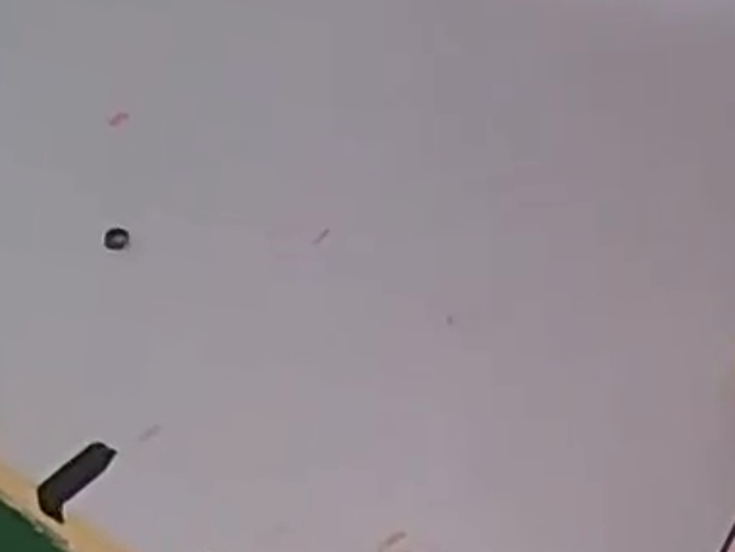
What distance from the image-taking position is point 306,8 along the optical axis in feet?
1.77

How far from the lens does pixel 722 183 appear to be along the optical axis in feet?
1.95

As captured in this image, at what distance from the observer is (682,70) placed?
55.3cm

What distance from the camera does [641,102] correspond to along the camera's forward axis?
56.7 centimetres

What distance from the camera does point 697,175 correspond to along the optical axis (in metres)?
0.59

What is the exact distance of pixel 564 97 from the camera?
56.9 centimetres
